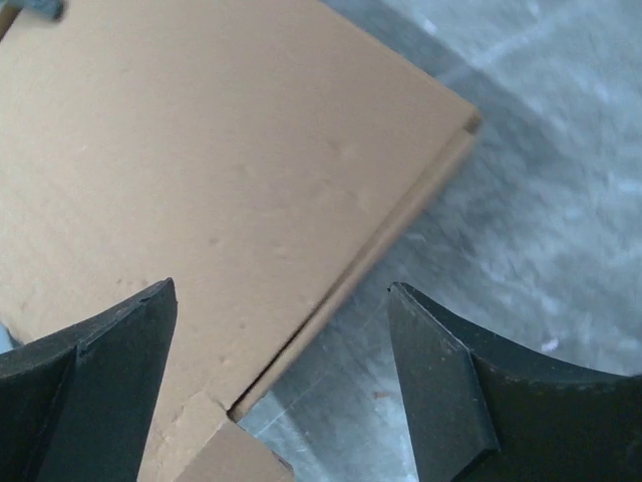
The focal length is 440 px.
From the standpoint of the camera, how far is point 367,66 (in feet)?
0.67

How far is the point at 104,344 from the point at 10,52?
26.1 centimetres

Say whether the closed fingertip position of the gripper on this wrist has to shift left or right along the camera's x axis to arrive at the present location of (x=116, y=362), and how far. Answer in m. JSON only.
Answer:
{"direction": "left", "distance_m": 0.034}

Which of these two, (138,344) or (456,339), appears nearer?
(456,339)

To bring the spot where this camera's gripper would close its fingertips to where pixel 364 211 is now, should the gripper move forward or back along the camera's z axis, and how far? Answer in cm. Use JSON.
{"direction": "forward", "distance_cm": 5.2}

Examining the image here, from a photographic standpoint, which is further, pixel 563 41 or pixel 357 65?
pixel 563 41

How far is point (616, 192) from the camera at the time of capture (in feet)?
0.70

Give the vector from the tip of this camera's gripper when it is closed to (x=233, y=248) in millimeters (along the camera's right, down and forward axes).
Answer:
(-31, -14, 68)

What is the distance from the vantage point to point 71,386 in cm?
7.9

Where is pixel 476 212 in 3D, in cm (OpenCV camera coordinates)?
(8.4, -1.5, 23.9)

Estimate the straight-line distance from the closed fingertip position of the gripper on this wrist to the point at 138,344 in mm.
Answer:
51

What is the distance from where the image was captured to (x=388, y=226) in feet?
0.66

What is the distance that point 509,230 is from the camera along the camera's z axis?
232 millimetres

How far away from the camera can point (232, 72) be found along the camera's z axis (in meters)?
0.22

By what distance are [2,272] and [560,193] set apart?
31.1 centimetres

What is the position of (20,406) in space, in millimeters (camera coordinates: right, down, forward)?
(-46, 25, 64)

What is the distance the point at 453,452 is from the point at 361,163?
0.454 ft

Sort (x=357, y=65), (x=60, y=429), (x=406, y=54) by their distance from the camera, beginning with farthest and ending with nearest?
1. (x=406, y=54)
2. (x=357, y=65)
3. (x=60, y=429)

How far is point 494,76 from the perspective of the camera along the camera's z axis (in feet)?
0.79

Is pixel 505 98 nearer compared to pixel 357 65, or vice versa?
pixel 357 65

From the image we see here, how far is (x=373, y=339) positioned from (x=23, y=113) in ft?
0.82

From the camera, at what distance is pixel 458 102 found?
0.624ft

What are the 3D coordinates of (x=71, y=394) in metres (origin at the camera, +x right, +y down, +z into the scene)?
(-0.047, 0.029, 0.079)

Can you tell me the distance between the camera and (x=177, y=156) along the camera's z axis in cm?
22.9

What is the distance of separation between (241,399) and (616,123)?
22.5cm

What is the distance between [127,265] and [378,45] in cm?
16.9

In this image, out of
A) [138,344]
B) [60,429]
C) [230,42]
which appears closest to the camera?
[60,429]
